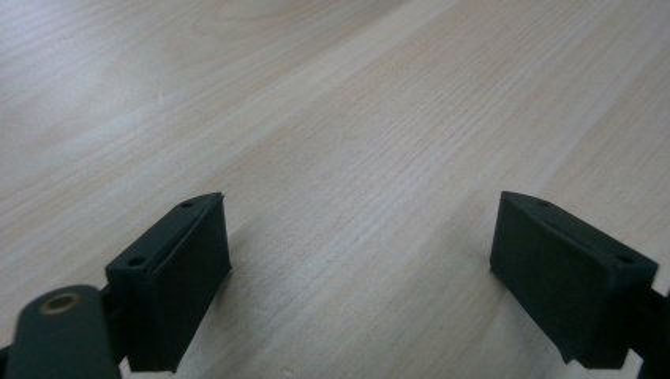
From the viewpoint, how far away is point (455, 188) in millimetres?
113

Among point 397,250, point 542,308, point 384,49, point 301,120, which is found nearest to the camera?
point 542,308

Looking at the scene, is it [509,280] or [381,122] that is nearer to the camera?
[509,280]

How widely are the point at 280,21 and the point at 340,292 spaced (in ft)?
0.407

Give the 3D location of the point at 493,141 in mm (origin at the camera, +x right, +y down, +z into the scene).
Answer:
(58, -17, 124)

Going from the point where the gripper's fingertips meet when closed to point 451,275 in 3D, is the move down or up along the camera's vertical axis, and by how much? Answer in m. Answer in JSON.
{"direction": "down", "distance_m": 0.019}

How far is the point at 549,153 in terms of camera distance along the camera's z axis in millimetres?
121

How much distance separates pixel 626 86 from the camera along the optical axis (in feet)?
0.455

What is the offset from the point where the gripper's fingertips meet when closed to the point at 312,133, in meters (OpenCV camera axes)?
(-0.018, -0.027, 0.011)

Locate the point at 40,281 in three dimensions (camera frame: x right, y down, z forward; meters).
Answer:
(-0.083, 0.026, 0.096)

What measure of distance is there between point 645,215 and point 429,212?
2.78 inches

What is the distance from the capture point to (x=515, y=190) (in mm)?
114

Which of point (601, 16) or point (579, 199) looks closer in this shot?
point (579, 199)

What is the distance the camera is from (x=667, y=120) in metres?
0.130

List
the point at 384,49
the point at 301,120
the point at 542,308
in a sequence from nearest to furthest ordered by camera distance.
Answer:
the point at 542,308 < the point at 301,120 < the point at 384,49

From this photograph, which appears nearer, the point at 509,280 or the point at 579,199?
the point at 509,280

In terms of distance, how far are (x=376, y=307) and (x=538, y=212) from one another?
47 millimetres

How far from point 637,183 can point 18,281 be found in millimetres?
196

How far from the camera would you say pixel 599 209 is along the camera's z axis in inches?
4.35

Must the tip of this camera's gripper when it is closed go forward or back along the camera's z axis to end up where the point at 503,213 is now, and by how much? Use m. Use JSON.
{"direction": "back", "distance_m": 0.027}

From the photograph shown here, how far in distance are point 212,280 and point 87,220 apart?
0.057 m

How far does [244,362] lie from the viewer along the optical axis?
0.286 ft

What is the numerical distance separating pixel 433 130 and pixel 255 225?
0.072 metres

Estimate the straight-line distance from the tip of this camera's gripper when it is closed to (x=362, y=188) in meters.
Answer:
0.007

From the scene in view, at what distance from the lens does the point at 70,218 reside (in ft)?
0.347

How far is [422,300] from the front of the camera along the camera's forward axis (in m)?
0.095

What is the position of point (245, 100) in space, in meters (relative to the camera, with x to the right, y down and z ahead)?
(-0.034, -0.034, 0.131)
